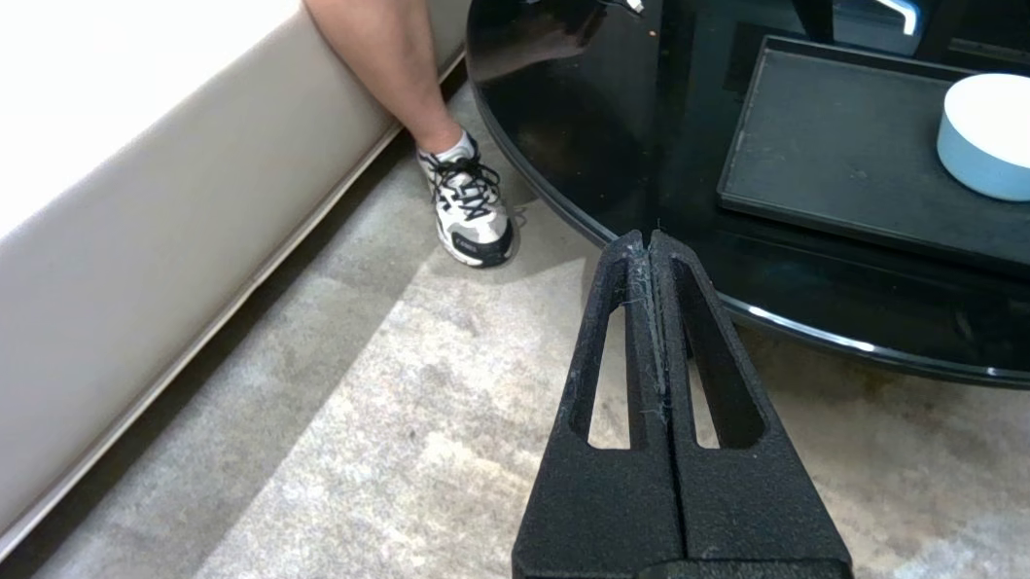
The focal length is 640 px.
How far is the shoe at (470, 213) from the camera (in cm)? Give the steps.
Physical span ≈ 19.1 cm
Edges: (452, 151), (486, 266)
Span in pixels = √((486 - 452)² + (266 - 151)²) = 120 px
Depth = focal length · physical span / span in pixels = 640 · 19.1 / 120 = 101.9 cm
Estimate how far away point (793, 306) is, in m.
0.442
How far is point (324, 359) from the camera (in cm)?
95.5
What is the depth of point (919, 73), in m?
0.607
